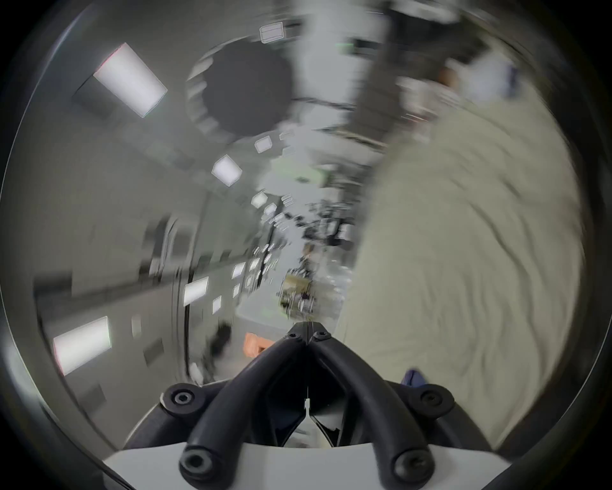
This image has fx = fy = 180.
- depth reading for pixel (297, 161): 3.83 m
- distance from camera to pixel (315, 164): 3.85 m
- nearer the camera, pixel (449, 330) or pixel (421, 210): pixel (449, 330)
